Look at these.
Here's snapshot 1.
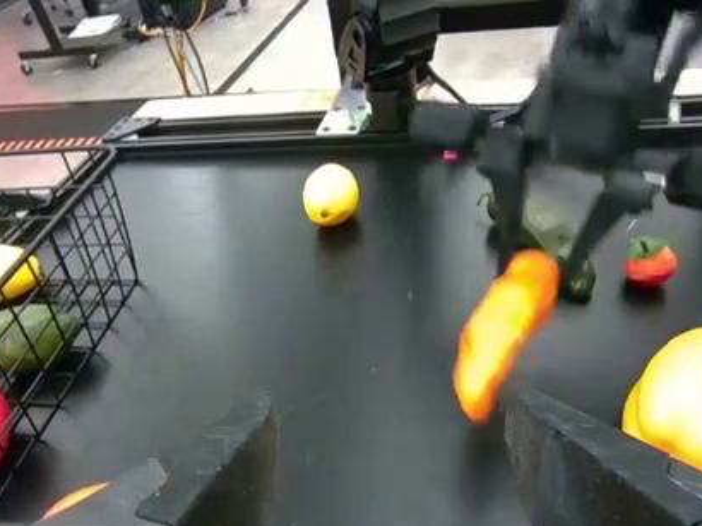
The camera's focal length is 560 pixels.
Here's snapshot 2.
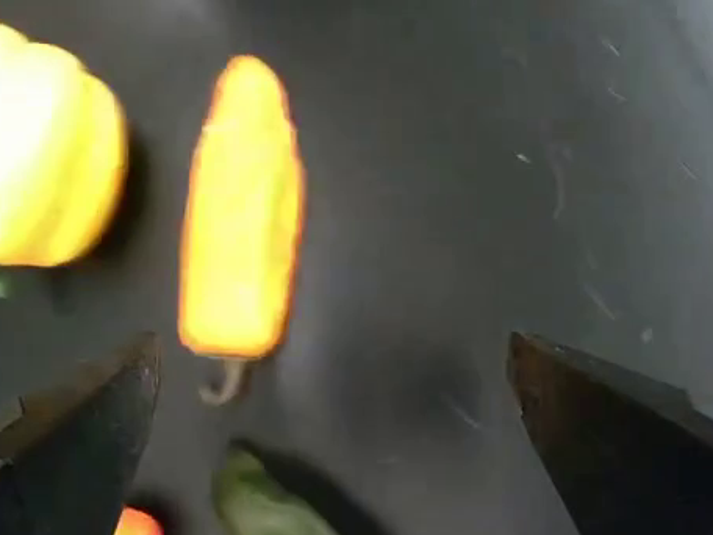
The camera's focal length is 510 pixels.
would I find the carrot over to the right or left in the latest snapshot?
Left.
